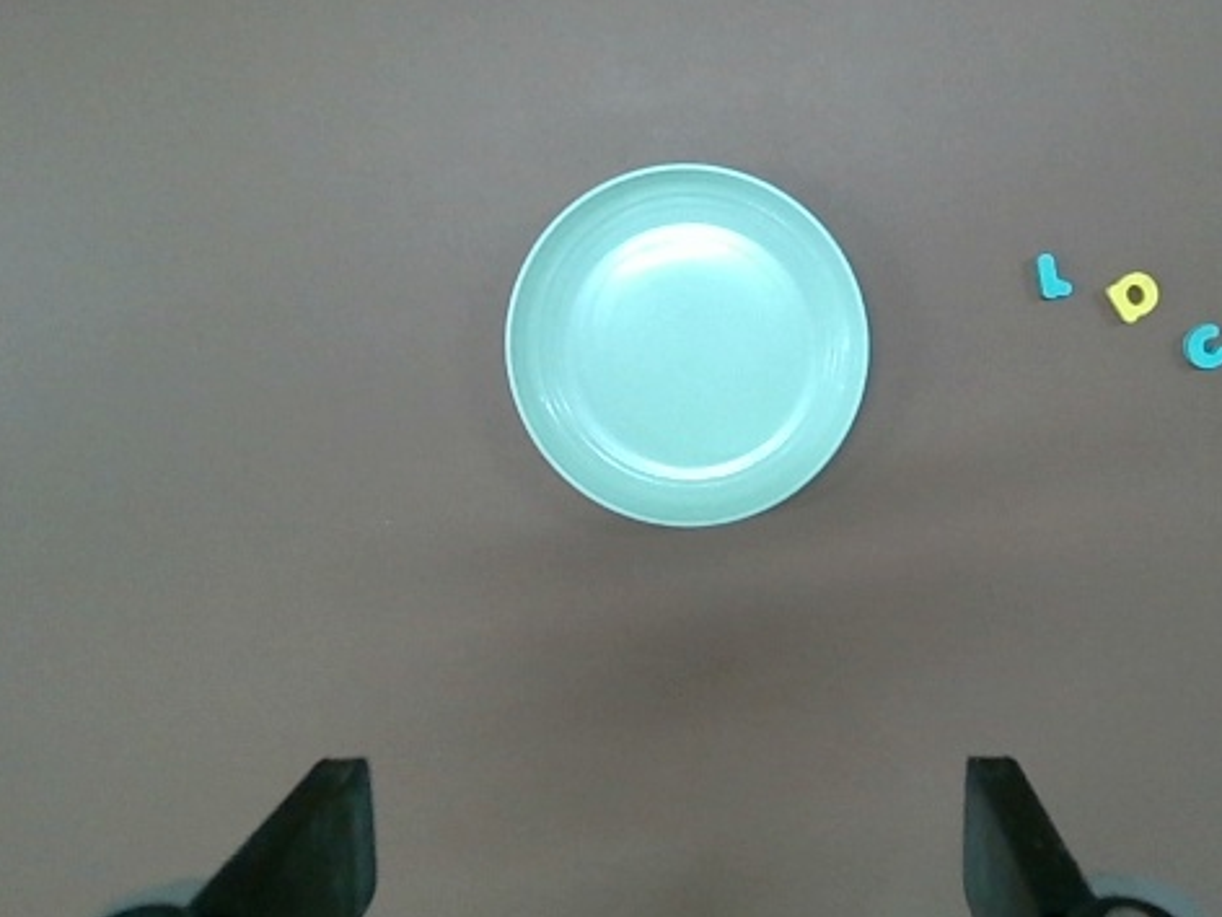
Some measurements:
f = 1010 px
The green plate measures 196 mm across.
